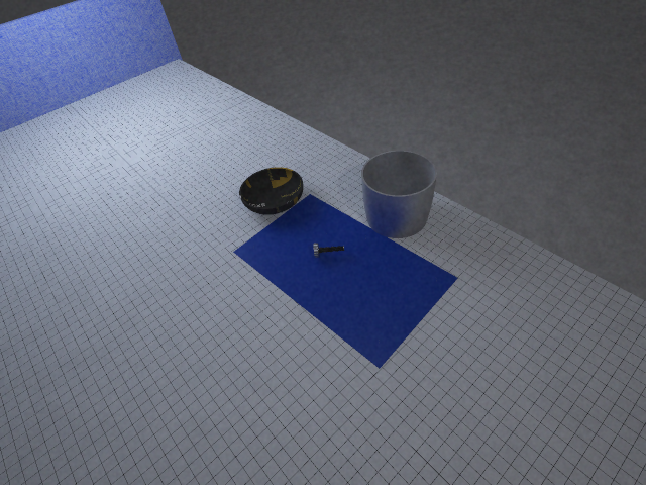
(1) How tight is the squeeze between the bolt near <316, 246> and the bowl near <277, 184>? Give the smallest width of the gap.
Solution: about 11.6 cm
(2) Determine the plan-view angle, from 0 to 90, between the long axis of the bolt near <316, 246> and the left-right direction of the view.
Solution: about 1 deg
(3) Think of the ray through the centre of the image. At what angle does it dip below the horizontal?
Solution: about 47 deg
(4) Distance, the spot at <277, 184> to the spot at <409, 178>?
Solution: about 31.2 cm
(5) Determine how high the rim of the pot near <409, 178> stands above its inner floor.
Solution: about 11.0 cm
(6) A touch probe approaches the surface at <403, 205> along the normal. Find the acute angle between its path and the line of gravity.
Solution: about 89 deg
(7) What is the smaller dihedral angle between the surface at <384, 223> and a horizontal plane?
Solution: about 85 deg
